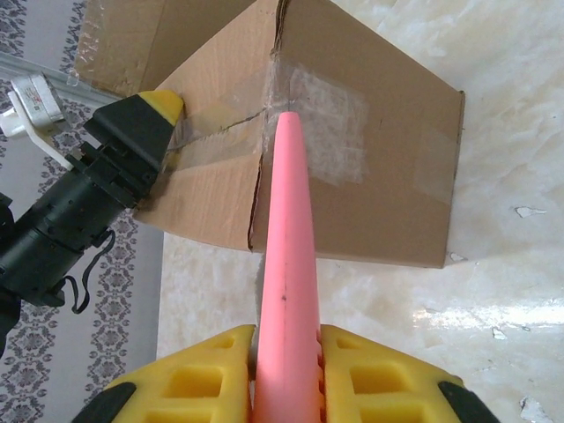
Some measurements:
Distance of point [281, 104] relative to point [444, 240]?
a. 2 in
b. 6 in
c. 3 in
b

Judge whether point [474, 391] lies more than 1 in away from the camera.
a. No
b. Yes
b

In terms of depth, which comes first from the camera: point [281, 104] or point [87, 166]?
a. point [87, 166]
b. point [281, 104]
b

Seen from the camera, which is farther off, point [400, 322] or point [559, 173]?
a. point [400, 322]
b. point [559, 173]
a

Which sits closer to the camera, point [444, 240] or point [123, 355], in this frame?
a. point [444, 240]
b. point [123, 355]
a

